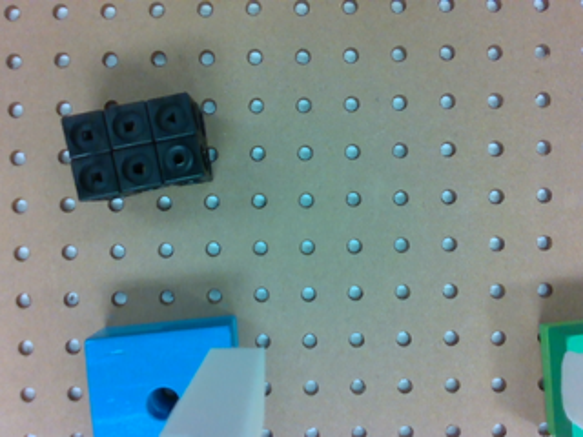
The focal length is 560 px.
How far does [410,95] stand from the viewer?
0.968 feet

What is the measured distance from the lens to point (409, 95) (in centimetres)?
29.5

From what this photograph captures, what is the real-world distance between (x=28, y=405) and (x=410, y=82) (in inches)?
10.40

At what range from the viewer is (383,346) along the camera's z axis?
0.299 m

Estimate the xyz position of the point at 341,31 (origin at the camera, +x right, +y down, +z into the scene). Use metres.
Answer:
(0.026, -0.097, 0.294)

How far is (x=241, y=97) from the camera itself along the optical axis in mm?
295

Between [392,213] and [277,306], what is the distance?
0.258ft

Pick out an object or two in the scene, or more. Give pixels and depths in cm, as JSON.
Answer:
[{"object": "green block", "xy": [552, 383], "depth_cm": 28.9}, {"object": "black studded brick", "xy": [135, 148], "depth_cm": 26.6}, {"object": "blue cube", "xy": [137, 377], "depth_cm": 27.4}]

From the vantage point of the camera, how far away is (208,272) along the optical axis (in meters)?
0.297

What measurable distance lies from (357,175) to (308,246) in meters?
0.046

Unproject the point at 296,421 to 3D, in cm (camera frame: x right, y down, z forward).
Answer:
(0.2, 10.9, 30.0)

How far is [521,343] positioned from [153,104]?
0.739 ft

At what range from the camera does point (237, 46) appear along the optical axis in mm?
294

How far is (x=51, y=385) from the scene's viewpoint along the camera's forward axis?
29.8cm

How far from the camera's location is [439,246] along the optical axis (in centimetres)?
29.8
